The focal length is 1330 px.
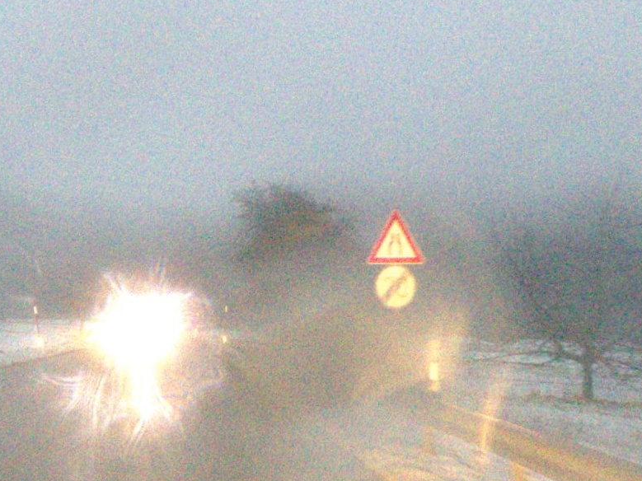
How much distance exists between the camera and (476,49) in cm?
1857

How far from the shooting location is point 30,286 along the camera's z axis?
6435 cm

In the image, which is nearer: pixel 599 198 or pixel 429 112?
pixel 429 112

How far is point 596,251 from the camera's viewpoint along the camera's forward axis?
149 feet

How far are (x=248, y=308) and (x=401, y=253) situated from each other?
2.29 meters

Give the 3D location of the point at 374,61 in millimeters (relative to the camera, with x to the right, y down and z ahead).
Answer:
(730, -2383, 18858)

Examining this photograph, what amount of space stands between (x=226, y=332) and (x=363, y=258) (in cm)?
4672

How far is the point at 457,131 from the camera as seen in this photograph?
18764 millimetres

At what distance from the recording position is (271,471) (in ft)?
41.3

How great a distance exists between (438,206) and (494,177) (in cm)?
84

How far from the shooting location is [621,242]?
153 feet

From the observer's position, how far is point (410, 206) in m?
19.0

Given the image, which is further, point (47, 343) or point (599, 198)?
point (47, 343)

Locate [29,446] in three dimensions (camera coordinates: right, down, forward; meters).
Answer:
(-3.28, 2.21, 14.67)

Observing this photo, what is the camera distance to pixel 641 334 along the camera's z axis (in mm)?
44715

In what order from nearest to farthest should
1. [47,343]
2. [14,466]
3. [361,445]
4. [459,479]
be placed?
1. [459,479]
2. [14,466]
3. [361,445]
4. [47,343]

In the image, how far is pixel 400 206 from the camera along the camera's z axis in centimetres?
1898

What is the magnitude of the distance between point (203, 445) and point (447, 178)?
552cm

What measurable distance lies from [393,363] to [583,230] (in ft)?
106

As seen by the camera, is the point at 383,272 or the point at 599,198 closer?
the point at 383,272

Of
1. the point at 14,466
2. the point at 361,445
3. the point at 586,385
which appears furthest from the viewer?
the point at 586,385

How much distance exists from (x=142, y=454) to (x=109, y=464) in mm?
861

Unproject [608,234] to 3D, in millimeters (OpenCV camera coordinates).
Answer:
(9759, -178, 46510)
